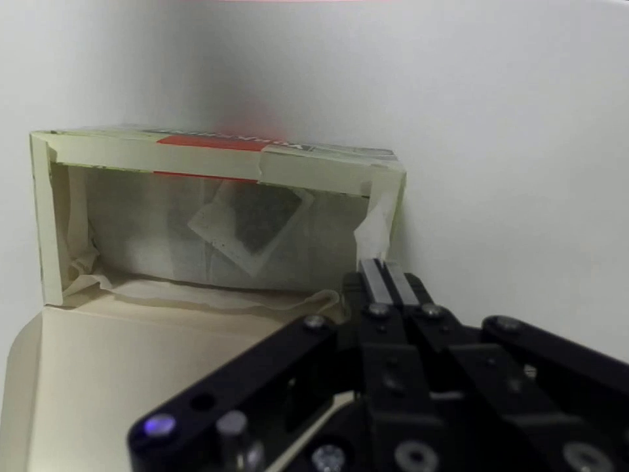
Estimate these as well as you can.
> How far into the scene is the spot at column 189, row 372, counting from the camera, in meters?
Around 0.347m
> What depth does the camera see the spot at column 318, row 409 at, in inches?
Around 4.8in
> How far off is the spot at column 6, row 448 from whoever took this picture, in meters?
Around 0.353m
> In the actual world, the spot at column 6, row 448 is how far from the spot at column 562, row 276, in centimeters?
Around 46.9cm
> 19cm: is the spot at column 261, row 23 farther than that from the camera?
Yes
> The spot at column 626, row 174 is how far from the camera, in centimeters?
Around 39.5cm
